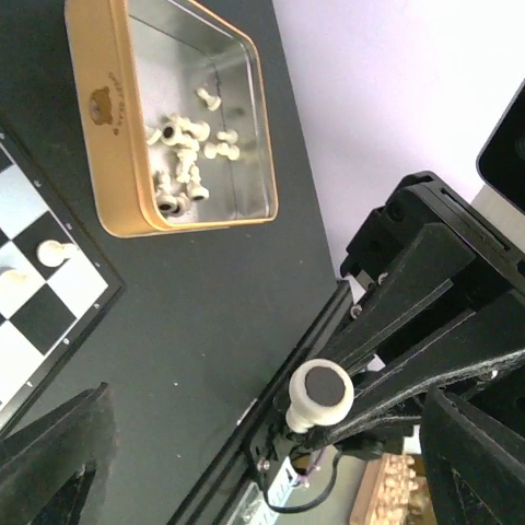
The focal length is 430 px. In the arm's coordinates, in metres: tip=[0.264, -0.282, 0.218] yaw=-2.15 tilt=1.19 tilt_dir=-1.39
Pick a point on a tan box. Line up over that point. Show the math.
Tan box: at (91, 109)
Going straight down, the gripper lands: left of the image
Offset right in the image: about 0.082 m
Offset up in the image: about 0.189 m
Image right, in the arm's axes = (cos(yaw), sin(yaw)) = (cos(-2.15), sin(-2.15)) = (-0.547, -0.837)
Image up, in the arm's axes = (-sin(yaw), cos(yaw)) = (0.837, -0.547)
Move = offset right * image right + offset up * image up = 0.082 * (-0.547, -0.837) + 0.189 * (0.837, -0.547) = (0.113, -0.172) m
New position = tip + move = (0.264, -0.282) + (0.113, -0.172) = (0.377, -0.454) m
Length of the move = sqrt(0.113^2 + (-0.172)^2) = 0.206 m
Lined up to begin with (within 0.02 m)? 0.206 >= 0.02, so no
